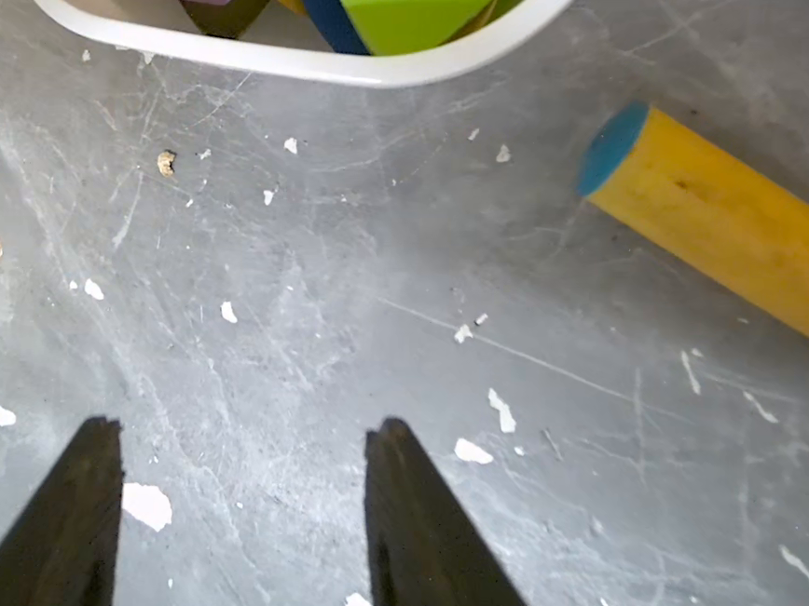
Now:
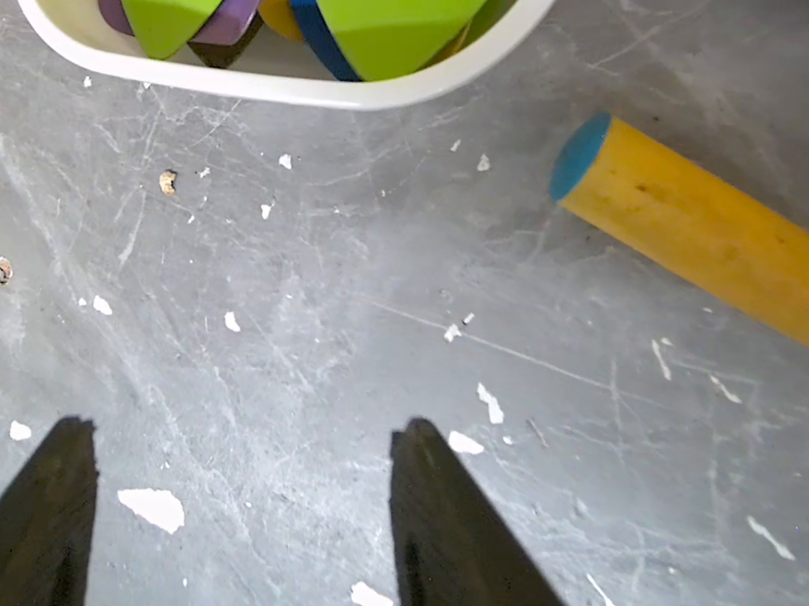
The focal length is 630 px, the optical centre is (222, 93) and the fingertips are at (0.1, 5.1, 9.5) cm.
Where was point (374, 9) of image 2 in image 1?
out of view
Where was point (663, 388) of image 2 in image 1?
[692, 402]
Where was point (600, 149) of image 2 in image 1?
[636, 141]
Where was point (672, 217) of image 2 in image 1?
[715, 217]
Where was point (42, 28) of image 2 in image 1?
out of view
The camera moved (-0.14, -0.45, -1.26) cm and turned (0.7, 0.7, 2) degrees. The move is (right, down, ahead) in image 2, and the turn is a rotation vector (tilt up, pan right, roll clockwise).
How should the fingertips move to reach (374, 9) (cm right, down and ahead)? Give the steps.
In image 1: out of view, so can't triangulate
Depth ~ 18.0 cm
Right of the camera ~ 4.3 cm
Down from the camera ~ -2.2 cm
Offset = (right, down, depth) - fingertips = (4.3, -2.2, 18.0) - (0.1, 5.1, 9.5) = (4.2, -7.3, 8.5) cm
Between the fingers? no
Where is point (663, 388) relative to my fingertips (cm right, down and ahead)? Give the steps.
In image 1: (692, 402)
Lens distortion: small
Without the rotation = (692, 402) rotated by (-0.7, -0.7, -2) degrees = (693, 392)
Shift in x = 693 - 663 = 30 px
Pixels from centre = 693 - 222 = 471 px
Depth = (focal length * move right - pixels from centre * move ahead) / shift = (630 * (-0.14) - 471 * (-1.26)) / 30 = (-88.2 - (-593.46)) / 30 = 505.26 / 30 = 16.8 cm
Right of the camera ~ 11.8 cm
Down from the camera ~ 7.3 cm
Offset = (right, down, depth) - fingertips = (11.8, 7.3, 16.8) - (0.1, 5.1, 9.5) = (11.7, 2.2, 7.3) cm
Between the fingers? no
